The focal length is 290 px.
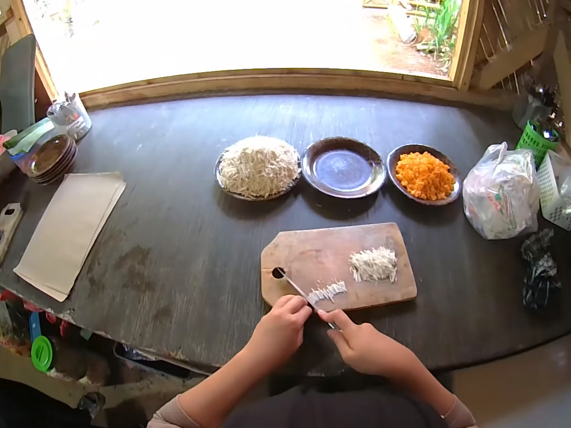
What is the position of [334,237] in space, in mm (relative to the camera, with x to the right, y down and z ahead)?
(90, 43, 520)

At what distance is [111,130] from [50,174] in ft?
0.887

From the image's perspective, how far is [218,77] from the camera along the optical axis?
869 mm

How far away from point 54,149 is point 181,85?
505 millimetres

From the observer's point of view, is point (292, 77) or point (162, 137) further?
point (292, 77)

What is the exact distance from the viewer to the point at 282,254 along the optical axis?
501 mm

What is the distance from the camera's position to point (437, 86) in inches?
30.95

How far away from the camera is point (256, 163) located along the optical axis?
1.871 ft

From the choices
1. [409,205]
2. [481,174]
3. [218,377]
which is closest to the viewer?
[218,377]

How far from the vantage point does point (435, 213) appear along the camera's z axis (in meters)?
0.554

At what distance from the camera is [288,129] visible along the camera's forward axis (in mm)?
730

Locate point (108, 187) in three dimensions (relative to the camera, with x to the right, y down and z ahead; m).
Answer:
(-0.462, -0.063, 0.639)

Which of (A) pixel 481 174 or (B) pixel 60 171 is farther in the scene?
(B) pixel 60 171

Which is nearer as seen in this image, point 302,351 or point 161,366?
point 302,351

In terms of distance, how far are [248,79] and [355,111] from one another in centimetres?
36.8

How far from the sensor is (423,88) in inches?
31.29

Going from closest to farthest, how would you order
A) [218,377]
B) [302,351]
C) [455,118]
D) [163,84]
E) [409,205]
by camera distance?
[218,377] < [302,351] < [409,205] < [455,118] < [163,84]

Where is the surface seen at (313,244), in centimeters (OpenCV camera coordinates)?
(5.1, 5.6, 51.0)

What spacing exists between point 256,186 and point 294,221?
0.341 feet

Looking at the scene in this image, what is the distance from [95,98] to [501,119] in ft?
5.211

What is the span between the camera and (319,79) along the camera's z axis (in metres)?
0.827

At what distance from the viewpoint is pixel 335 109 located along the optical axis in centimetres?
79.3

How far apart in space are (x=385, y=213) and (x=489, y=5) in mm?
873
